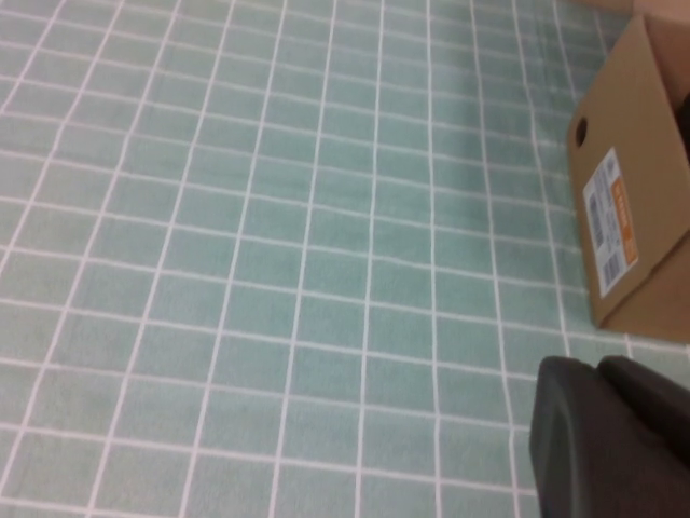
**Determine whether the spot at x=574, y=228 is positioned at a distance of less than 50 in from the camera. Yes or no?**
yes

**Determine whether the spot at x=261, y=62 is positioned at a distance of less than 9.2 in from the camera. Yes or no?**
no

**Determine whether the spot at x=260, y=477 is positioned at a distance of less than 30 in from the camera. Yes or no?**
yes

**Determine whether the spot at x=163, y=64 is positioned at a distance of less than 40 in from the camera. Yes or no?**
yes

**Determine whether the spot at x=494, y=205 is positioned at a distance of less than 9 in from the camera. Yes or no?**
no

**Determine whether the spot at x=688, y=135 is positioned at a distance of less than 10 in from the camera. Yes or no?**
no

